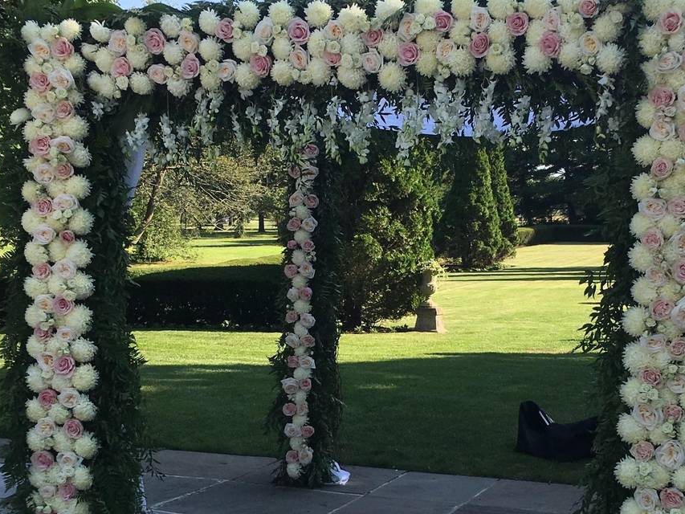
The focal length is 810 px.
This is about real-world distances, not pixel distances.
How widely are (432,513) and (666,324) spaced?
2354mm

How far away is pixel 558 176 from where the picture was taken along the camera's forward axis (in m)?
48.4

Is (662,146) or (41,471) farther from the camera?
(41,471)

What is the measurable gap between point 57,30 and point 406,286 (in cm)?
1007

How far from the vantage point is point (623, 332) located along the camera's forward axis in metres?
3.48

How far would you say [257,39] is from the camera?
3900 millimetres

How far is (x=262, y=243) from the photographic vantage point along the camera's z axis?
48.0m

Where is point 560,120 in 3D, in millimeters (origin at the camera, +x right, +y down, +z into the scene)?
(999, -626, 3709)

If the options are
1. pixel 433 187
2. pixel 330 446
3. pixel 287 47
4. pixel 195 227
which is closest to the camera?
pixel 287 47

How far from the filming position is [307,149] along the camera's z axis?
17.8 ft

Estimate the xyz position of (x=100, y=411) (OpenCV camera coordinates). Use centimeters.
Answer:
(-129, 83, 436)

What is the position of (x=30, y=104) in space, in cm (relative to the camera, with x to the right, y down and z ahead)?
(-162, -79, 424)

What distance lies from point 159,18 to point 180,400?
5.51m

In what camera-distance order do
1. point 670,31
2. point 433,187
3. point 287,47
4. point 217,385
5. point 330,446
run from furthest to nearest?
1. point 433,187
2. point 217,385
3. point 330,446
4. point 287,47
5. point 670,31

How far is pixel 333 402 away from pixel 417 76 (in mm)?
2783

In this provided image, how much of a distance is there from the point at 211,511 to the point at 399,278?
871 centimetres

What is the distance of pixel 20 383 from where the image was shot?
4424 millimetres

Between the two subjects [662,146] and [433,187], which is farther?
[433,187]

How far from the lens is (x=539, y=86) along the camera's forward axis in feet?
11.7

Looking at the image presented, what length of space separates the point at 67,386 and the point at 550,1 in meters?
3.03

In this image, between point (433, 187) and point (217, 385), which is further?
point (433, 187)

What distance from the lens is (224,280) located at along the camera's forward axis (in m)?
14.7

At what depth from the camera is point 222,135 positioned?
14.0 ft
